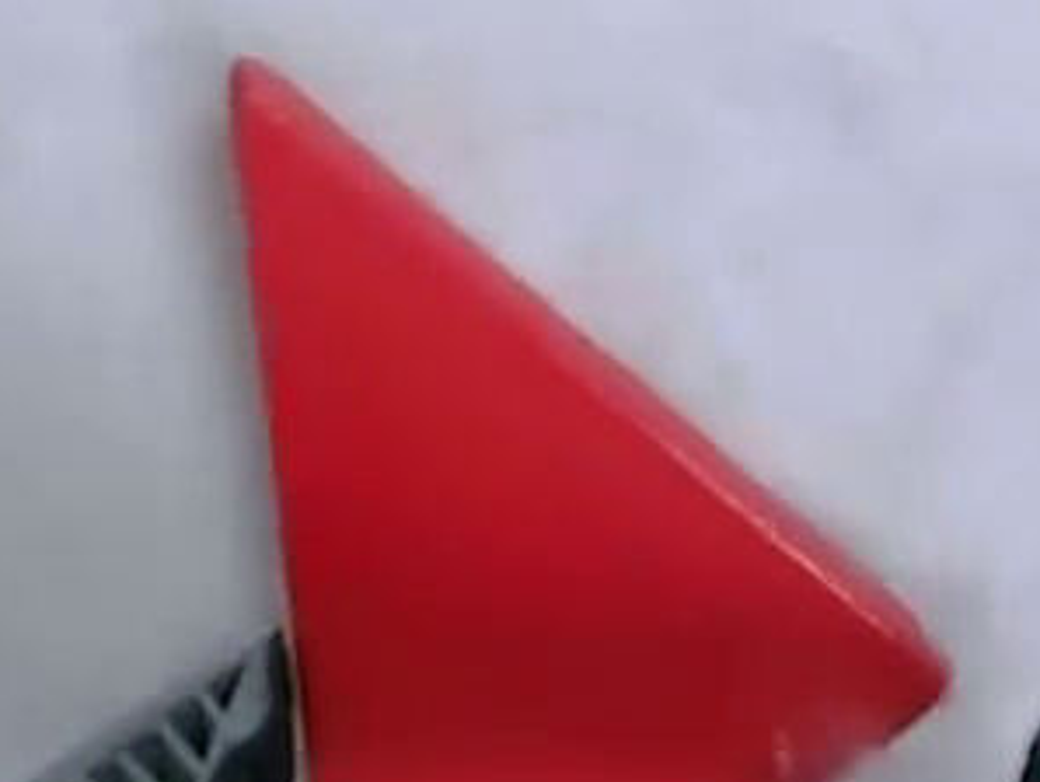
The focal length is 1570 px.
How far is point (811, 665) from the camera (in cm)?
11.6
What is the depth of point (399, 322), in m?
0.109
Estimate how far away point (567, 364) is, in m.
0.109
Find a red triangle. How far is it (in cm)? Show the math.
Position in the image: (584, 661)
Edge pixels: (292, 617), (837, 555)
Span in the image = √((837 − 292)² + (617 − 555)²) = 549 px
Physical span ≈ 4.1 cm
Distance from the camera = focal length × physical span / span in the image = 1570 × 4.1 / 549 = 11.7 cm
